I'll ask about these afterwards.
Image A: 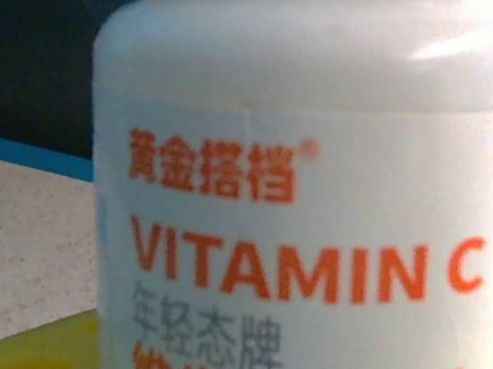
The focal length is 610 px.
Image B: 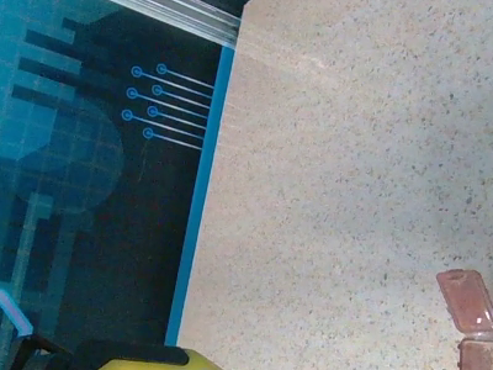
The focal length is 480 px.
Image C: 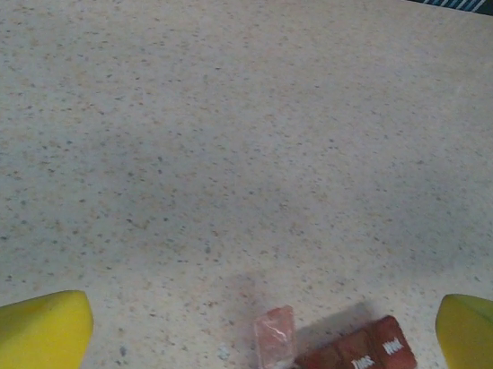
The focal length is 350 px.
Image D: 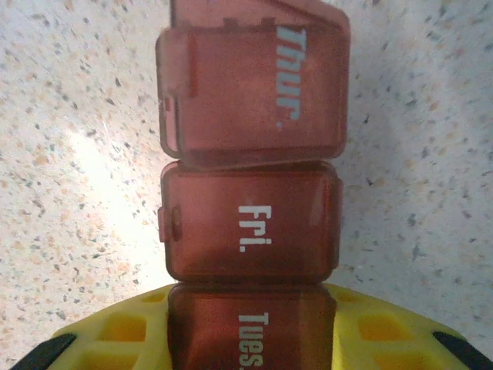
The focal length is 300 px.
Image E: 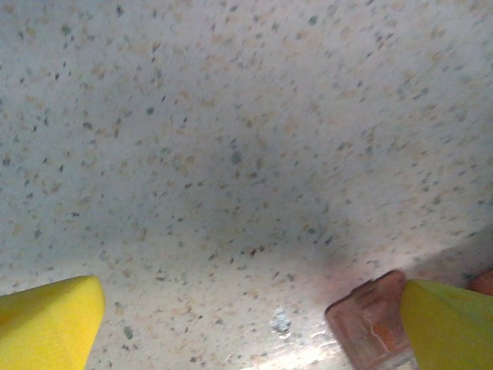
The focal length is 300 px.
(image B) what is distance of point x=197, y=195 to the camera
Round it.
In camera coordinates, point x=197, y=195 has a depth of 0.79 m.

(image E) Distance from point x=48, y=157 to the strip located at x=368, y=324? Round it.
From the strip located at x=368, y=324 to point x=48, y=157 it is 0.15 m.

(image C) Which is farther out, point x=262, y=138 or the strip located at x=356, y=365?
From the camera's viewpoint, the farther of point x=262, y=138 and the strip located at x=356, y=365 is point x=262, y=138.

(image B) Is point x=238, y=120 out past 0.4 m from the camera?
Yep

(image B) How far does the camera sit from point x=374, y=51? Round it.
From the lens, point x=374, y=51 is about 0.47 m away.

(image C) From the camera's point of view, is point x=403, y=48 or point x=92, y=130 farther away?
Comparing point x=92, y=130 with point x=403, y=48, the object at greater depth is point x=403, y=48.

